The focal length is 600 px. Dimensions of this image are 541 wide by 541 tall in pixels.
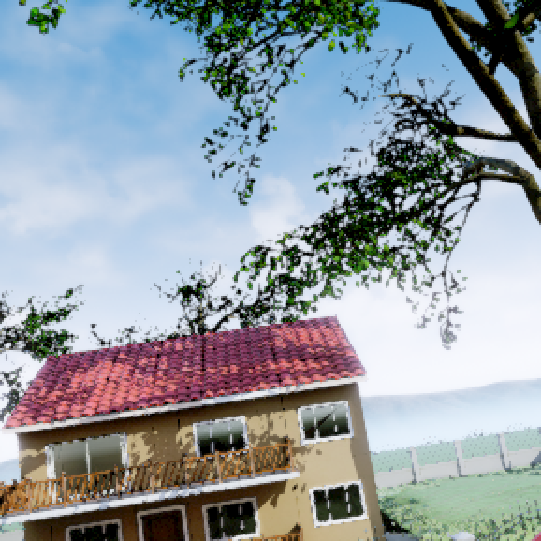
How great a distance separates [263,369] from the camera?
938 inches

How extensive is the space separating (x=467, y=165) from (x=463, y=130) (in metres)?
8.15

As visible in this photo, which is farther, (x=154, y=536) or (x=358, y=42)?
(x=154, y=536)

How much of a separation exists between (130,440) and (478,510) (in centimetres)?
1613

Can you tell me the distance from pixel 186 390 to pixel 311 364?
501 centimetres

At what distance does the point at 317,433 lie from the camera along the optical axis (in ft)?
73.7

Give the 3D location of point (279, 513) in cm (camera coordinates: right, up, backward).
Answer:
(36, -908, -2168)

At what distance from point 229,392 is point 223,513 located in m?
4.47

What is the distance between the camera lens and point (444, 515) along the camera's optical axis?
2688 centimetres

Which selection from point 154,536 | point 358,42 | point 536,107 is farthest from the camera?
point 154,536

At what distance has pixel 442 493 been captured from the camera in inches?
1310

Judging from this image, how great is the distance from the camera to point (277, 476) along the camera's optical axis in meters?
19.2

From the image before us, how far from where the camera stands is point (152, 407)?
72.2ft

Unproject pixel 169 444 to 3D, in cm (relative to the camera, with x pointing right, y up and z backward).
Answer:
(-379, -662, -2227)

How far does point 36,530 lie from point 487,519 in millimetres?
18040

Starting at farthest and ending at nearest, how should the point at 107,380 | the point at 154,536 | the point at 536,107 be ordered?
the point at 107,380 > the point at 154,536 > the point at 536,107

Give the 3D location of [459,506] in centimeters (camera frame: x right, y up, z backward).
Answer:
(927, -1161, -2844)

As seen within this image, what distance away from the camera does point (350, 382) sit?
22.3m

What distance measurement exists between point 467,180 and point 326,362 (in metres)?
8.71

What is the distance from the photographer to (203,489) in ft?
62.5

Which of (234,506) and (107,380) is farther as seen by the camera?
(107,380)

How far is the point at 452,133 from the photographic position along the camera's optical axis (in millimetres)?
21167
